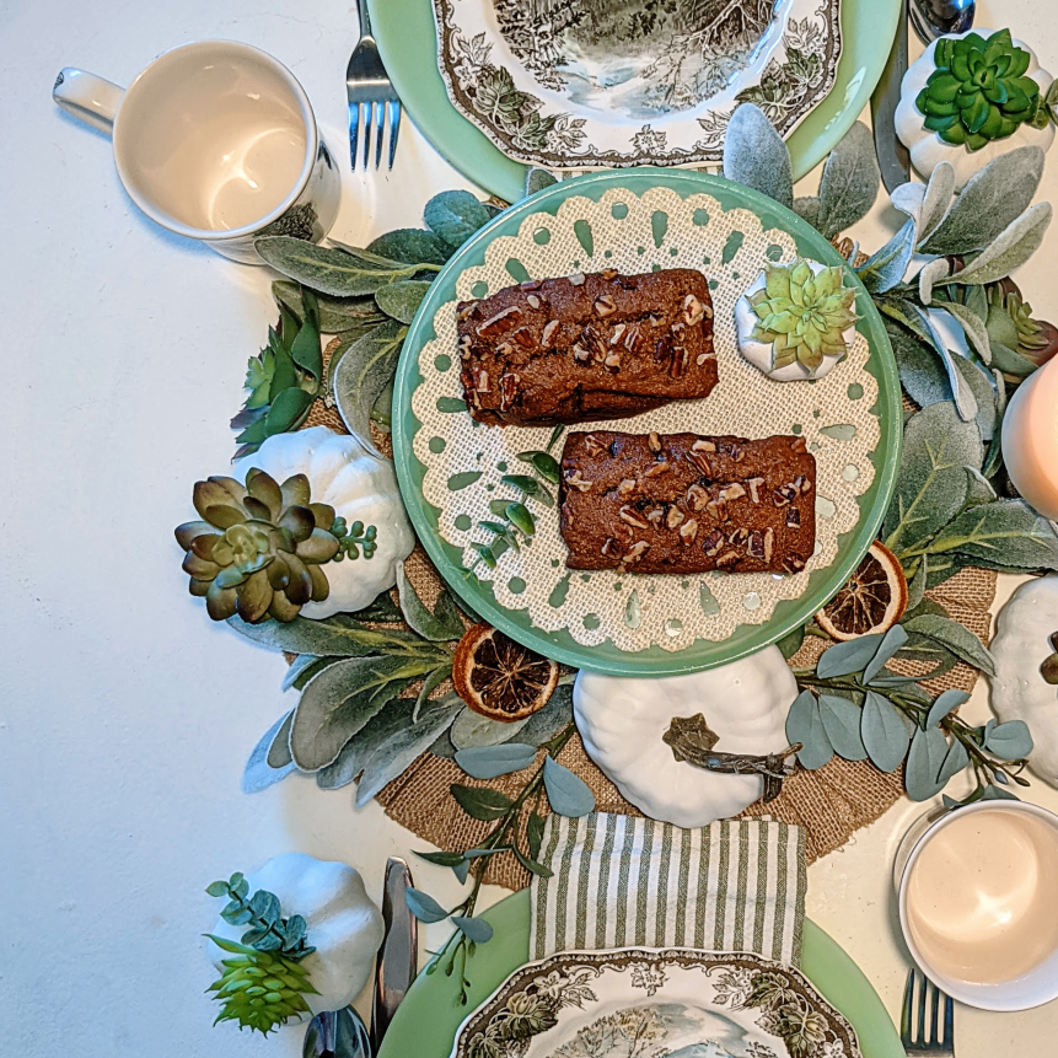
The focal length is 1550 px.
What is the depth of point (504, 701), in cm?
73.4
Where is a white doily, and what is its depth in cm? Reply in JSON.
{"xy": [724, 412], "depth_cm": 71.6}
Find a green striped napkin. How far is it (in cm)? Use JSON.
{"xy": [660, 909], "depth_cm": 72.2}
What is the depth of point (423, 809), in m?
0.747
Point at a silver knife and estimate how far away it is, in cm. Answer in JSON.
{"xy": [382, 1016], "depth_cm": 73.3}
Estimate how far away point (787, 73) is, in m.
0.740
